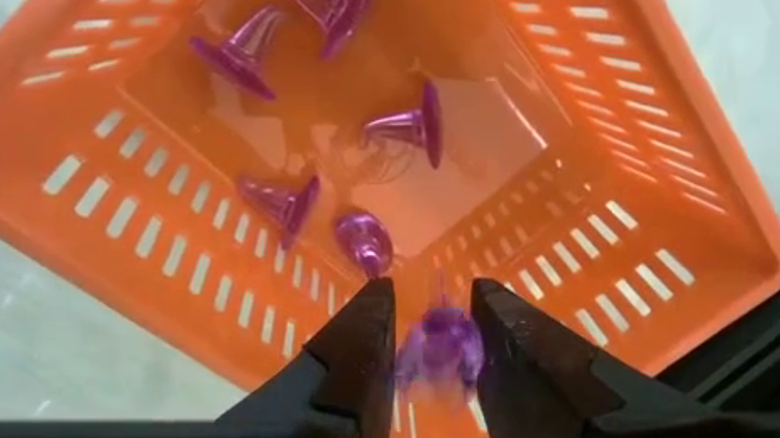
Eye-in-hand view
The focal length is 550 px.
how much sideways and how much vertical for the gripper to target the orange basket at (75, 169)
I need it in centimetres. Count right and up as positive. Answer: [-7.7, 2.5]
